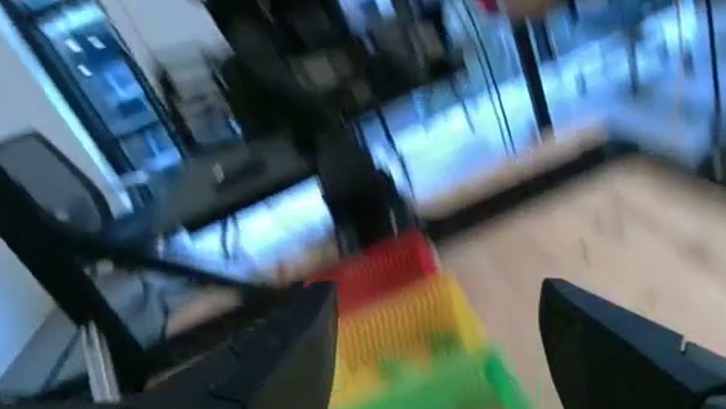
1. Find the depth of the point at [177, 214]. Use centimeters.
106.9
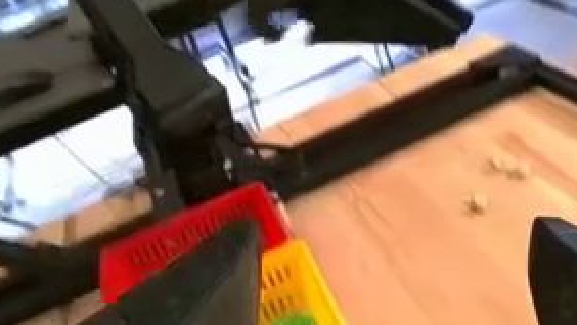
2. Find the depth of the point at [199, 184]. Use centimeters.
65.0
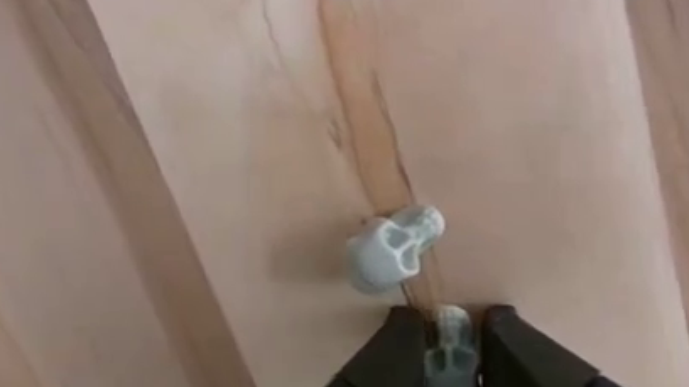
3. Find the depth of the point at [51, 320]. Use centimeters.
11.1
